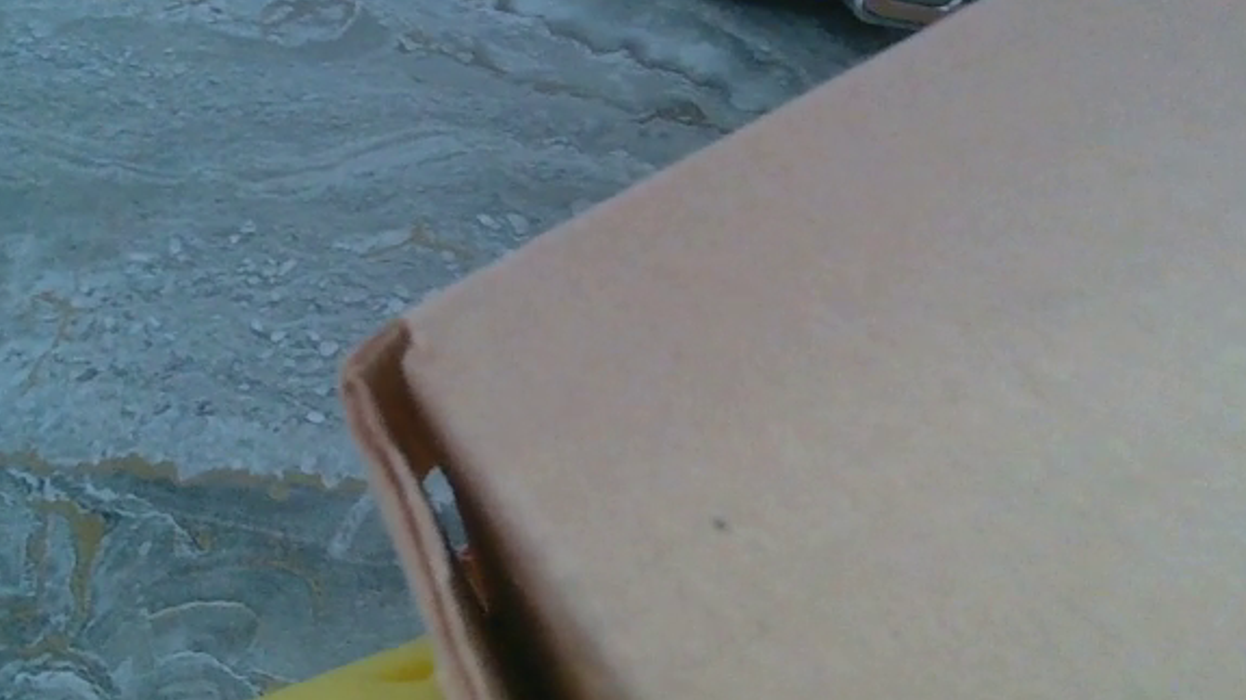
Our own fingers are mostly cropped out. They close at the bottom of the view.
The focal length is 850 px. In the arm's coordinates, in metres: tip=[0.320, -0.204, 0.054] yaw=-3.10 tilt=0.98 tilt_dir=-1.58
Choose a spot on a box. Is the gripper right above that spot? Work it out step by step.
Box: pixel (841, 445)
Where the gripper would land: (577, 674)
Error right in the image ≈ 0.013 m
Error up in the image ≈ 0.005 m
Image right, in the arm's axes = (cos(yaw), sin(yaw)) = (cos(-3.10), sin(-3.10)) = (-0.999, -0.042)
Image up, in the arm's axes = (-sin(yaw), cos(yaw)) = (0.042, -0.999)
Move = error right * image right + error up * image up = 0.013 * (-0.999, -0.042) + 0.005 * (0.042, -0.999) = (-0.013, -0.006) m
New position = tip + move = (0.320, -0.204) + (-0.013, -0.006) = (0.307, -0.210) m
Length of the move = sqrt((-0.013)^2 + (-0.006)^2) = 0.014 m
Lined up (within 0.02 m)? 0.014 < 0.02, so yes
